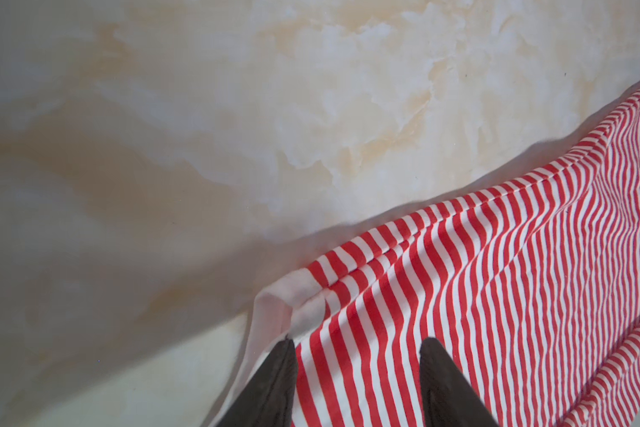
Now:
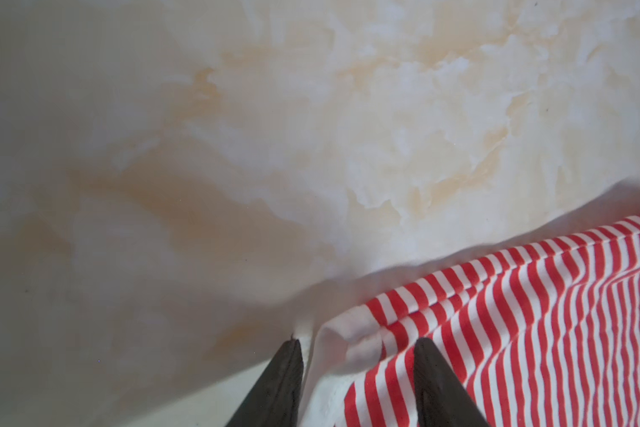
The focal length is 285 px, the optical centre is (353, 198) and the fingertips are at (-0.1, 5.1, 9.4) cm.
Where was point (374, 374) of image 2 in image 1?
[319, 330]
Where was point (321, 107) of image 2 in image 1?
[244, 67]
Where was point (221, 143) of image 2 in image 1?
[136, 104]
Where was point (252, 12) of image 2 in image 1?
out of view
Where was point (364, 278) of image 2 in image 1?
[301, 238]
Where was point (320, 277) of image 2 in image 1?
[255, 237]
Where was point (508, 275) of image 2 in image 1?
[436, 227]
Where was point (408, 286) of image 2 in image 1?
[345, 246]
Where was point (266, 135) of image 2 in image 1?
[186, 96]
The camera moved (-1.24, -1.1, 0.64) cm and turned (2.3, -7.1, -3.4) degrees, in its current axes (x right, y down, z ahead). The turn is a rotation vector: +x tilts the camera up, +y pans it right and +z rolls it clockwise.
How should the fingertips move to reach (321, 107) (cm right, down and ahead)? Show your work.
Match in image 1: (244, 67)
Lens distortion: small
With the camera's turn undone = (244, 67) rotated by (-2.3, 7.1, 3.4) degrees = (291, 80)
Shift in x = 291 - 321 = -30 px
Pixels from centre = 291 - 353 = -62 px
Depth = (focal length * move right - pixels from centre * move ahead) / shift = (285 * (-1.24) - (-62) * 0.64) / (-30) = (-353.4 - (-39.68)) / (-30) = -313.72 / (-30) = 10.5 cm
Right of the camera ≈ -1.2 cm
Down from the camera ≈ -3.1 cm
Offset = (right, down, depth) - fingertips = (-1.2, -3.1, 10.5) - (-0.1, 5.1, 9.4) = (-1.1, -8.2, 1.1) cm
Between the fingers? no
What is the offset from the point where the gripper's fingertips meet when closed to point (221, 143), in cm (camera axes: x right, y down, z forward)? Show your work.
Match in image 1: (136, 104)
Lens distortion: small
With the camera's turn undone = (136, 104) rotated by (-2.3, 7.1, 3.4) degrees = (194, 113)
Shift in y = 113 - 143 = -30 px
Pixels from centre = 113 - 198 = -85 px
Depth = (focal length * move down - pixels from centre * move ahead) / shift = (285 * (-1.1) - (-85) * 0.64) / (-30) = (-313.5 - (-54.4)) / (-30) = -259.1 / (-30) = 8.6 cm
Right of the camera = (x - centre x) * depth / focal length = (221 - 353) * 8.6 / 285 = -4.0 cm
Down from the camera = (y - centre y) * depth / focal length = (143 - 198) * 8.6 / 285 = -1.7 cm
Offset = (right, down, depth) - fingertips = (-4.0, -1.7, 8.6) - (-0.1, 5.1, 9.4) = (-3.9, -6.8, -0.8) cm
Between the fingers? no
